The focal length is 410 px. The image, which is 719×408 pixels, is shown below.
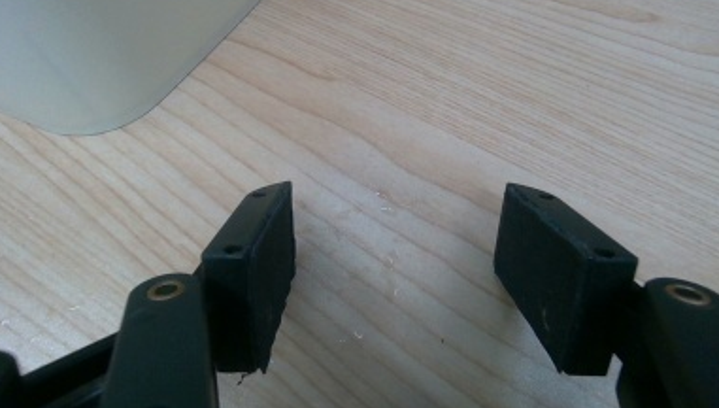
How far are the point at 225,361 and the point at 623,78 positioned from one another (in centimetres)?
15.2

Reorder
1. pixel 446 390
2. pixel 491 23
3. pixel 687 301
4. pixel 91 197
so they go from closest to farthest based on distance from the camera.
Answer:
pixel 687 301, pixel 446 390, pixel 91 197, pixel 491 23

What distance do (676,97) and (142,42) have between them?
17.2 centimetres

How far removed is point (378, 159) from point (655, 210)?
0.08 m

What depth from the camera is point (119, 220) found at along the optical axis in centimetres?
11.5

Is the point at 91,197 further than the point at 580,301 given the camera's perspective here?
Yes

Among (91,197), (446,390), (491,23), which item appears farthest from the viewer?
(491,23)

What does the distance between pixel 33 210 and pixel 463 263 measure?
0.12m

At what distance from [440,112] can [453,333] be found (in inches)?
2.77

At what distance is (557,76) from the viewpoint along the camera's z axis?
0.466ft

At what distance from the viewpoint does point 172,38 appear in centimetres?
12.9

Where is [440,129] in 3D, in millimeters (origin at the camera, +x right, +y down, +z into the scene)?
(26, -24, 131)

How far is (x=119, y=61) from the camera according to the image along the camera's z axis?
0.12m

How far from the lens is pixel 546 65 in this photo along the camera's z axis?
0.14 meters

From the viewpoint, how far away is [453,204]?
0.12 meters

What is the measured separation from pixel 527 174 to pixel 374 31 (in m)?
0.08

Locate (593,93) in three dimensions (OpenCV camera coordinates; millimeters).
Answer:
(79, -37, 138)

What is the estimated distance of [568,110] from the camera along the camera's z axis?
0.442 ft

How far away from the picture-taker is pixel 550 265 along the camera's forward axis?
74 millimetres

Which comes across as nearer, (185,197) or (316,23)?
(185,197)

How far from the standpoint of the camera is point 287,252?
0.291 feet

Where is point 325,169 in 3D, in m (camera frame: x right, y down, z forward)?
(-0.010, -0.010, 0.123)
